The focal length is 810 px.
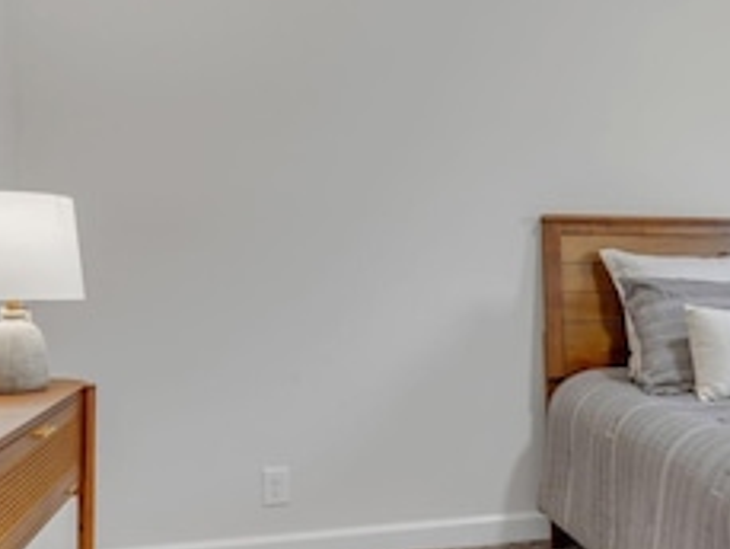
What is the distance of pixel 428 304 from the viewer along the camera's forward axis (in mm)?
2874

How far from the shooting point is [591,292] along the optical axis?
287cm

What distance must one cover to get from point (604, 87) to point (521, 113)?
349 millimetres

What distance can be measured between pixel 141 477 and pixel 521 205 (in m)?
1.54

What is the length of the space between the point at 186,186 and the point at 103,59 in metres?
0.47

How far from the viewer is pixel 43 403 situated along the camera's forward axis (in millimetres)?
1757

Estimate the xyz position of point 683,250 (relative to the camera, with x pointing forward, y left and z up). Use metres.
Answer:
(2.91, -1.22, 0.09)

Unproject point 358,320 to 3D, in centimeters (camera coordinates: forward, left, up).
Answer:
(285, -1, -15)

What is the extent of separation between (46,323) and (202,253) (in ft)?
1.64

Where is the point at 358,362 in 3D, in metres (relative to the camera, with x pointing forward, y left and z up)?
(2.85, -0.01, -0.29)

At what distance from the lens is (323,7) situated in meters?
2.79

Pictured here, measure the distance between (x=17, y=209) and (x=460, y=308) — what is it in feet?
4.87

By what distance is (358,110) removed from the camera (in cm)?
282

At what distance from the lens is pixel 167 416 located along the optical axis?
2.79 metres

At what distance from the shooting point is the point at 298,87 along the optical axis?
279 centimetres

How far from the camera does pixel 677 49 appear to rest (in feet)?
9.68

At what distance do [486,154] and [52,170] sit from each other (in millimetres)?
1401

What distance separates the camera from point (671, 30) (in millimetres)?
2941
